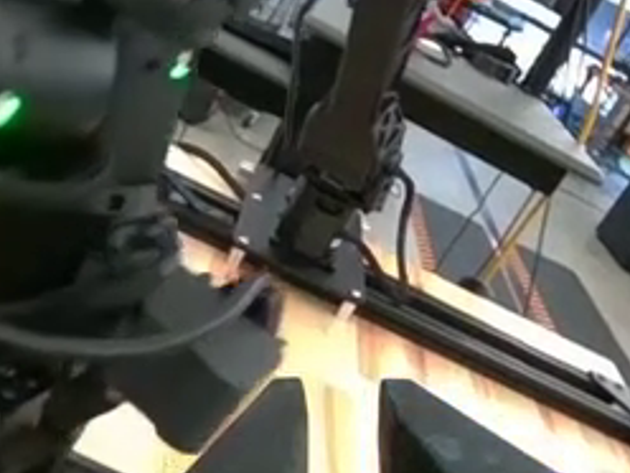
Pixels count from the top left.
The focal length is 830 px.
So how far away from us is the surface at (x=115, y=288) in this picture (centimeters)? Just the number.
26.5
Please tell me the depth of the surface at (x=433, y=466) as seen from the camera. In centimeters, please. Just the number.
7.8
Which one is more distant from the lens: the surface at (x=516, y=169) or the surface at (x=483, y=199)?
surface at (x=483, y=199)
